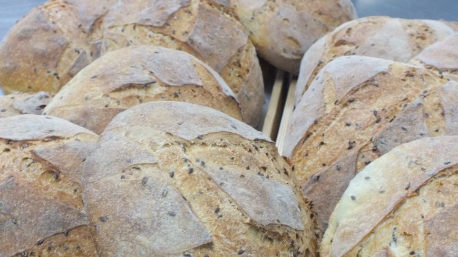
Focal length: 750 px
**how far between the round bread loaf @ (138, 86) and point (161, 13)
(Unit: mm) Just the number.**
185

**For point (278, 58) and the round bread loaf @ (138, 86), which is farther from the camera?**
point (278, 58)

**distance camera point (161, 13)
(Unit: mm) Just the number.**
1040

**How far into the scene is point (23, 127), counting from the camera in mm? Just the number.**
821

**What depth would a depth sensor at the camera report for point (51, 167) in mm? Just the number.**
788

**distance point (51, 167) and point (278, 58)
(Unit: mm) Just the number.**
511

